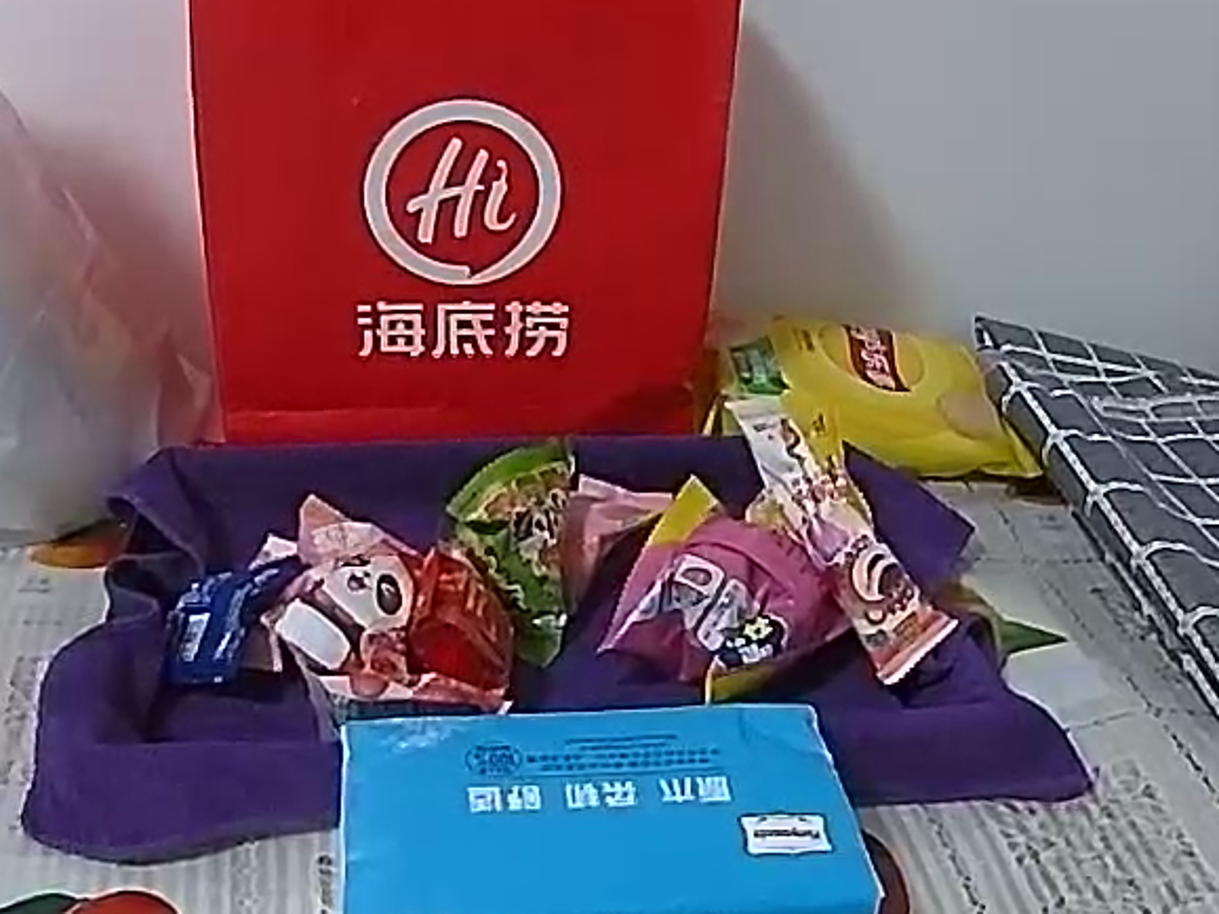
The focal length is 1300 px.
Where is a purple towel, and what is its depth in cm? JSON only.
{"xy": [142, 773], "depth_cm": 41.1}
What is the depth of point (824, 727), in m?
0.45
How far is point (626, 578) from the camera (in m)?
0.56
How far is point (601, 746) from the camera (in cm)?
39.7
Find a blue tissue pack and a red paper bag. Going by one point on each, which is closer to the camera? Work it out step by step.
Blue tissue pack: pixel (529, 868), depth: about 35.9 cm
Red paper bag: pixel (457, 116), depth: about 50.6 cm
Depths: 35.9 < 50.6
Answer: blue tissue pack
